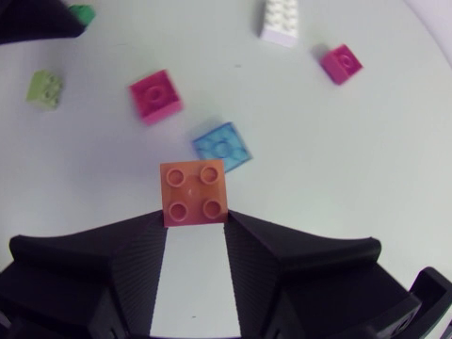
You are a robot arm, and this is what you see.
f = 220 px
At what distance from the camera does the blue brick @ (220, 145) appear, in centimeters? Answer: about 14.9 cm
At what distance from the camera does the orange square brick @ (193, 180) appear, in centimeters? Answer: about 10.4 cm
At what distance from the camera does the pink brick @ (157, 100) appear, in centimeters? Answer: about 15.2 cm
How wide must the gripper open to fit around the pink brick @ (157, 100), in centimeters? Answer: about 3.1 cm
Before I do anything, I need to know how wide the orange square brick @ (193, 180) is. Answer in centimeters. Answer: about 3.1 cm
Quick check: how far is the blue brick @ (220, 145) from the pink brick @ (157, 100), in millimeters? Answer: about 57 mm
